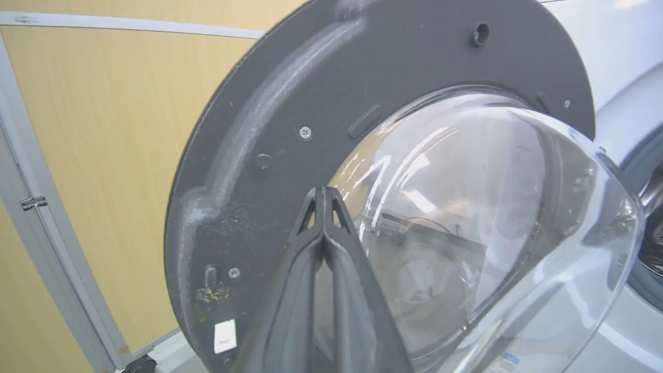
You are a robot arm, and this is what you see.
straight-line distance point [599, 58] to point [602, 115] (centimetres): 7.3
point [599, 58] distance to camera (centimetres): 28.5
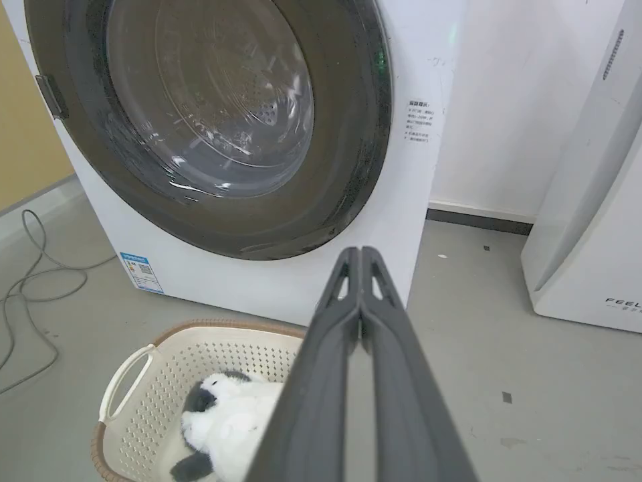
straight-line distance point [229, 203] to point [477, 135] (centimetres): 66.0
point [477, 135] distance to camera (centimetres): 81.6
